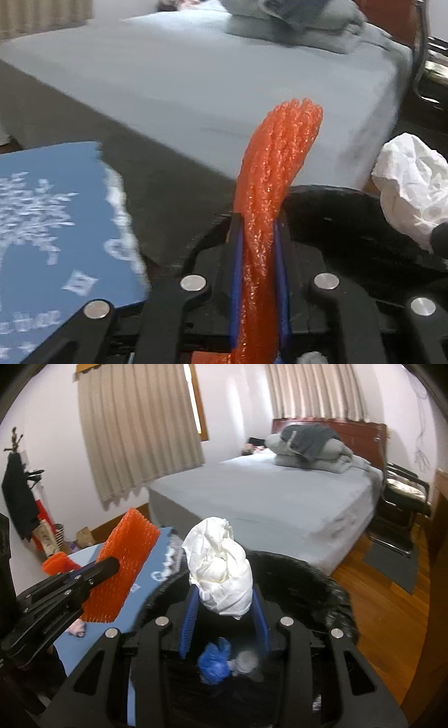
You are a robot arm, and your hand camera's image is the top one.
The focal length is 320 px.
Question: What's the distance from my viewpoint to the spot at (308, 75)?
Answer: 0.95 meters

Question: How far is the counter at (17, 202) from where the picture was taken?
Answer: 0.34 meters

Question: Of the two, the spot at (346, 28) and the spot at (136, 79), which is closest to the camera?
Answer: the spot at (136, 79)

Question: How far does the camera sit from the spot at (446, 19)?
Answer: 1.60 meters

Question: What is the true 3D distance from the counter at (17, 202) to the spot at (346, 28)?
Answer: 1.54 meters

